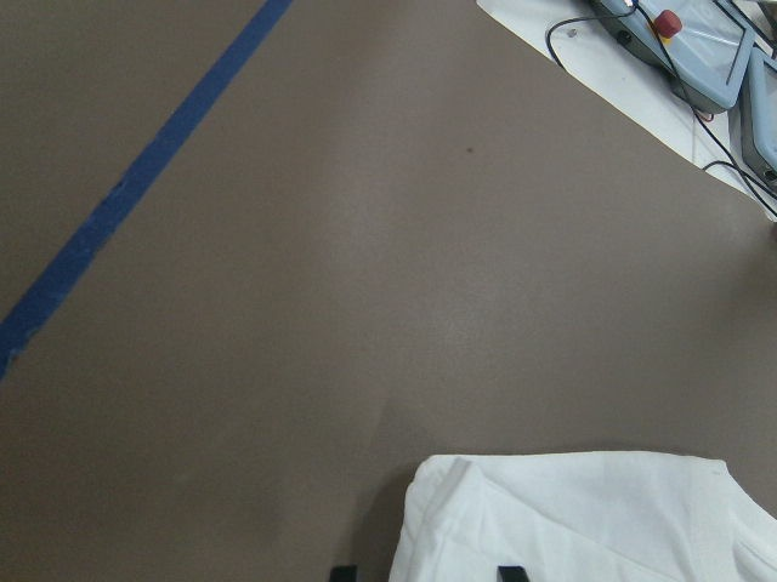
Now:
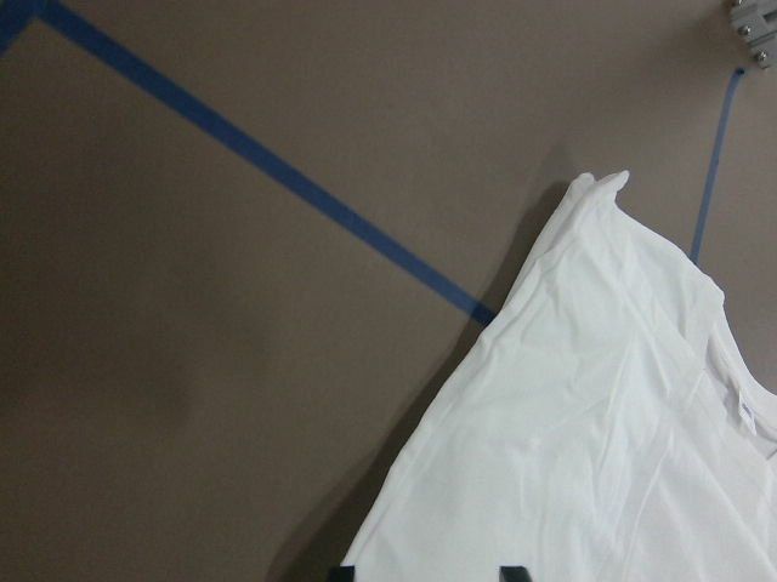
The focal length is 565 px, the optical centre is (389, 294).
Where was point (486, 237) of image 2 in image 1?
out of view
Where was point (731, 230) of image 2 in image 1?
out of view
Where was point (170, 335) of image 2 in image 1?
out of view
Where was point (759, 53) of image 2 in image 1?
out of view
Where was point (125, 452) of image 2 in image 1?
out of view
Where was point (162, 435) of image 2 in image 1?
out of view
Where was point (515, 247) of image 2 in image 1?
out of view
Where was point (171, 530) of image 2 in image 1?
out of view
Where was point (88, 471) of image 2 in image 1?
out of view
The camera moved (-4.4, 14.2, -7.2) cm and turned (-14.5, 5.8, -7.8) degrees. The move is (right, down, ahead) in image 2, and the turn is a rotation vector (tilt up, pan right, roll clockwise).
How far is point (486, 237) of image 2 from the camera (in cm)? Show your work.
In image 1: out of view, so can't triangulate
Depth ≈ 30.1 cm
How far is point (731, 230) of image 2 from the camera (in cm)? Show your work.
In image 1: out of view, so can't triangulate
Depth ≈ 45.5 cm
